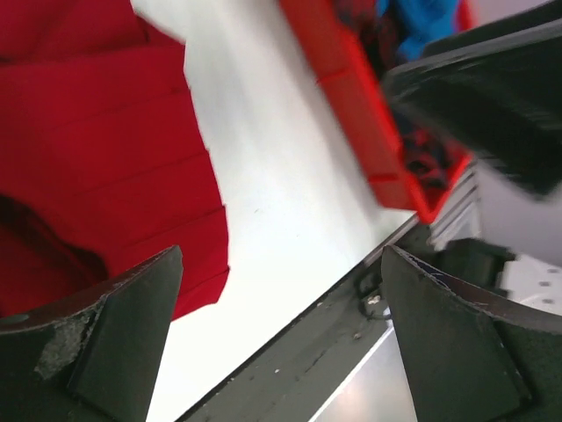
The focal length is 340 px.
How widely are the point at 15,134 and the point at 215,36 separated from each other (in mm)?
188

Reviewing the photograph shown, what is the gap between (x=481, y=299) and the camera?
0.284ft

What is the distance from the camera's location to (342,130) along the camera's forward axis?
42.3 cm

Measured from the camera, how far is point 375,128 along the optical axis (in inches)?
15.02

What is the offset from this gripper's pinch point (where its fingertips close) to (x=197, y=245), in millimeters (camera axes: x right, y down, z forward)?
(-65, 7, 118)

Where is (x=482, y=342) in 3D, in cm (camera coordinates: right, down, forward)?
(4.4, 2.8, 7.3)

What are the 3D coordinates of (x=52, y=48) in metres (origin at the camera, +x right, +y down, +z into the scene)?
(-0.146, -0.105, 0.213)

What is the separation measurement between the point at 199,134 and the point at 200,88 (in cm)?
6.1

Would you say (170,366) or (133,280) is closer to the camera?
(133,280)

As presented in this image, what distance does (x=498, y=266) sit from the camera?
38.4 centimetres

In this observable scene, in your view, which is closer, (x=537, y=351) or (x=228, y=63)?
(x=537, y=351)

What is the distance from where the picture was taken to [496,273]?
381 mm

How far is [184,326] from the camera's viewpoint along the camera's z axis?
30.4cm

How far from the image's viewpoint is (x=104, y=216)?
0.225m

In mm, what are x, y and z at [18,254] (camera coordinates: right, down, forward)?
(-167, 26, 214)

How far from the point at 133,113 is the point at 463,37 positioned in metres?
0.216

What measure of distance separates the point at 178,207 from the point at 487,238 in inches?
26.98

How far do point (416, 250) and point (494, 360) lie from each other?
48.7 cm

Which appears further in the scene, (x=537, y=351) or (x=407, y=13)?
(x=407, y=13)

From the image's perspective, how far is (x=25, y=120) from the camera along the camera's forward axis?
0.642 feet

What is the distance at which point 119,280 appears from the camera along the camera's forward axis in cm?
10.3

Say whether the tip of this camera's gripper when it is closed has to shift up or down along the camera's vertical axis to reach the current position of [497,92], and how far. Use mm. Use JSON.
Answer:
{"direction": "up", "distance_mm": 63}

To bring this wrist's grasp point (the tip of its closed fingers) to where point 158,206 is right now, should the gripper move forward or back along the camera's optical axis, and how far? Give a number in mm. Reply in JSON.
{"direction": "forward", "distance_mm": 98}

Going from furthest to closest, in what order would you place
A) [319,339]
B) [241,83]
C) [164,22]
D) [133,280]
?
1. [319,339]
2. [241,83]
3. [164,22]
4. [133,280]

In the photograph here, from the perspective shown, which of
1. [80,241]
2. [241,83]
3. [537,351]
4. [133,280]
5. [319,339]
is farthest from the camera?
[319,339]

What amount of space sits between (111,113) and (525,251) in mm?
760

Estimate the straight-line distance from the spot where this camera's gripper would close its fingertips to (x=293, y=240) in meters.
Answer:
0.231
